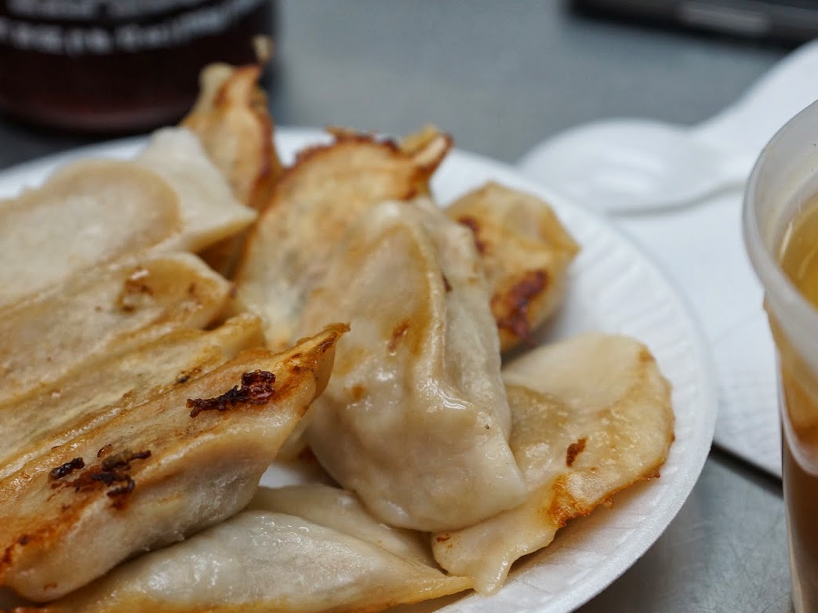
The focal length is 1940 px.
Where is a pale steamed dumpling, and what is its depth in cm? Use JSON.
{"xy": [238, 585], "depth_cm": 32.8}
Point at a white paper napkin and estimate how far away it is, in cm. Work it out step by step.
Pixel: (723, 253)
Opposite edges: (715, 442), (779, 62)
Size in the image = sqrt((779 - 715)^2 + (442 - 62)^2) = 385 px
True size: about 9.0 cm
Depth = focal length * true size / size in the image = 1940 * 9.0 / 385 = 45.4 cm
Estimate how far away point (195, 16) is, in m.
0.504
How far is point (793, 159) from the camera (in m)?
0.326
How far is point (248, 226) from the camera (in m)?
0.405
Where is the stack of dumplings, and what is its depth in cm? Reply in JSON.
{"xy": [221, 379], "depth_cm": 34.1}
